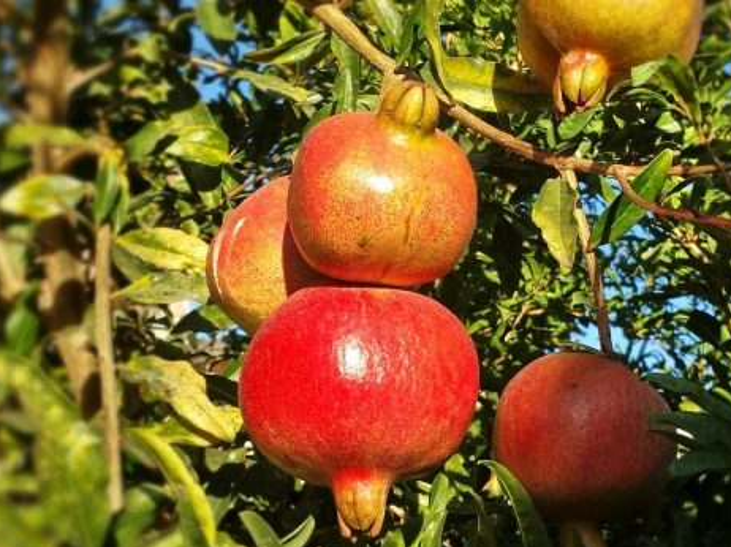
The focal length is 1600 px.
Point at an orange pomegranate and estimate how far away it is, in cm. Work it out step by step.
Location: (383, 193)
Opposite edges: (358, 282), (416, 82)
Size in the image = sqrt((416 - 358)^2 + (282 - 82)^2) = 208 px
True size: about 8.3 cm
Depth = focal length * true size / size in the image = 1600 * 8.3 / 208 = 63.8 cm
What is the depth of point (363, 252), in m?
0.64
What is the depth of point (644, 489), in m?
0.69
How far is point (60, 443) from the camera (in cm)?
46.6
